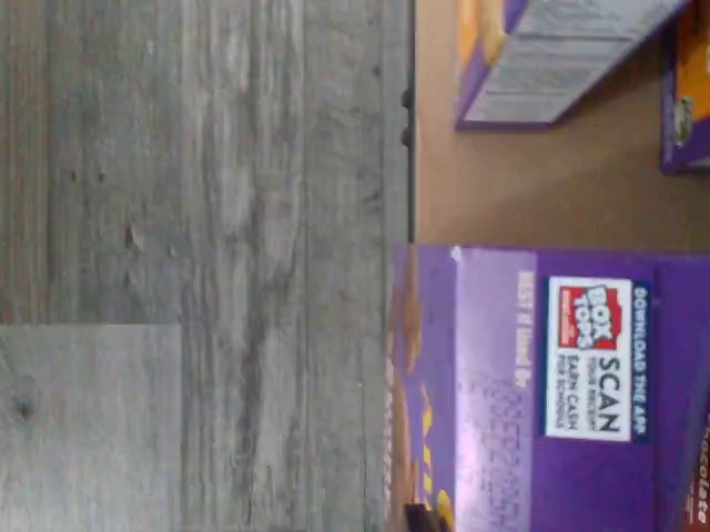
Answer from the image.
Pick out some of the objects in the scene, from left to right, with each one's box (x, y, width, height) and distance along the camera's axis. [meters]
brown cardboard box: [414, 0, 296, 250], 0.336 m
purple snack box: [455, 0, 232, 129], 0.232 m
purple snack box: [661, 0, 49, 174], 0.307 m

